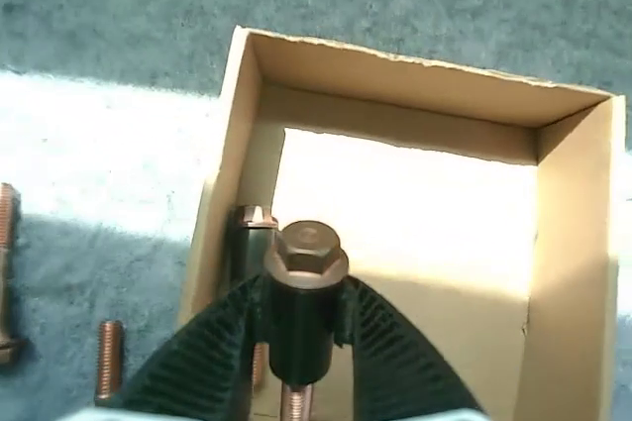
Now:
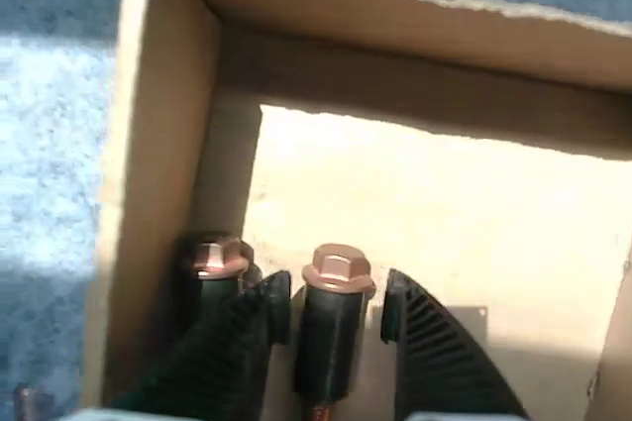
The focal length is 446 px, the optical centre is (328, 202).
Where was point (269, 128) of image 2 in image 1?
[290, 142]
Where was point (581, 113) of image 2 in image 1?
[491, 135]
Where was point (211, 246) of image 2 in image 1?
[255, 207]
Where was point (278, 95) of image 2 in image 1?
[296, 123]
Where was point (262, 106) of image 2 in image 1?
[285, 129]
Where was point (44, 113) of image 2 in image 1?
[143, 133]
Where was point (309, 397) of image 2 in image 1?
moved
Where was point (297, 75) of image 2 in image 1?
[309, 110]
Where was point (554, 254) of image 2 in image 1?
[483, 228]
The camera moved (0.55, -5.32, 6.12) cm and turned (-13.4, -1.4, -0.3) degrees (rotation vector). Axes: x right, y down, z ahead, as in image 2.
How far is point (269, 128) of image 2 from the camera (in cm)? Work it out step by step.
Same point in image 1: (290, 142)
Lens distortion: small
With the camera's turn undone = (290, 142) rotated by (13.4, 1.4, 0.3) degrees = (300, 30)
Disparity in y = 30 - 128 = -98 px
Pixels from centre = 30 - 202 = -172 px
Depth = (focal length × move down - pixels from centre × move ahead) / disparity = (446 × (-5.32) - (-172) × 6.12) / (-98) = (-2372.72 - (-1052.64)) / (-98) = -1320.08 / (-98) = 13.5 cm
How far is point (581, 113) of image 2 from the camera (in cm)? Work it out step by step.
Same point in image 1: (491, 135)
Lens distortion: small
With the camera's turn undone = (491, 135) rotated by (13.4, 1.4, 0.3) degrees = (515, 22)
Disparity in y = 22 - 113 = -91 px
Pixels from centre = 22 - 202 = -180 px
Depth = (focal length × move down - pixels from centre × move ahead) / disparity = (446 × (-5.32) - (-180) × 6.12) / (-91) = (-2372.72 - (-1101.6)) / (-91) = -1271.12 / (-91) = 14.0 cm
